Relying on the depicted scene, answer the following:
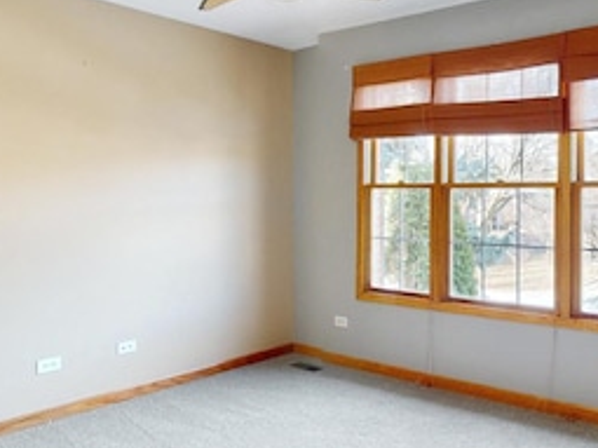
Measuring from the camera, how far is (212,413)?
13.7ft

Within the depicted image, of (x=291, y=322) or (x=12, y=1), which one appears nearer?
(x=12, y=1)

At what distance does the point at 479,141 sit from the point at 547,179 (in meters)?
0.59

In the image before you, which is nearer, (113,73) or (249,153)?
(113,73)

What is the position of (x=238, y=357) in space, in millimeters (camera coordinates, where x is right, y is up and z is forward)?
(-458, -1061, 5262)

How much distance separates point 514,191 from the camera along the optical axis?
4209 millimetres

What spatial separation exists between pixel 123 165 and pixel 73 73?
0.67 metres

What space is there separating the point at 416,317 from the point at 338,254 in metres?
0.88

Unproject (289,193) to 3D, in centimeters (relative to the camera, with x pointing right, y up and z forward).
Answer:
(-5, 28, 562)

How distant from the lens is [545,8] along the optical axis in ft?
12.8

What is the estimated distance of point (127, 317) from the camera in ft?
15.0

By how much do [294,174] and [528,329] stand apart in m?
2.43

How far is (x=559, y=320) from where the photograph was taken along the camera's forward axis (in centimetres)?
391

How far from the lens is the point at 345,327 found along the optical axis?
17.1ft

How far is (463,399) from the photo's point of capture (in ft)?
14.1

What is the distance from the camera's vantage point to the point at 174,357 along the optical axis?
4.84 meters

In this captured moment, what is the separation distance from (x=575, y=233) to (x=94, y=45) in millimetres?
3349

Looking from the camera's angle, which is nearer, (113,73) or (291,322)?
(113,73)

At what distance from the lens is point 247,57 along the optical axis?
5.24m

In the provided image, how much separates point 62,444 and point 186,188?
1.93m

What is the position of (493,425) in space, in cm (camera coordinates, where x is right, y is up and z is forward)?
(119, -120, 380)
